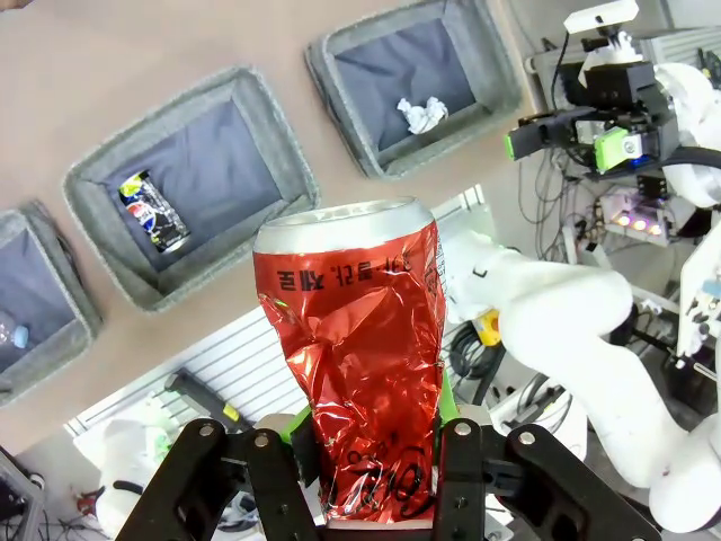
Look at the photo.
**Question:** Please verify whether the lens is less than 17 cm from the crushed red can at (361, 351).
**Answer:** yes

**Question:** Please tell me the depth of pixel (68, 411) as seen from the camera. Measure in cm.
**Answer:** 52.9 cm

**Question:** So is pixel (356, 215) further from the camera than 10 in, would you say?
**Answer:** no

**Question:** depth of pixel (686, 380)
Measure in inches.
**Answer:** 80.7 in

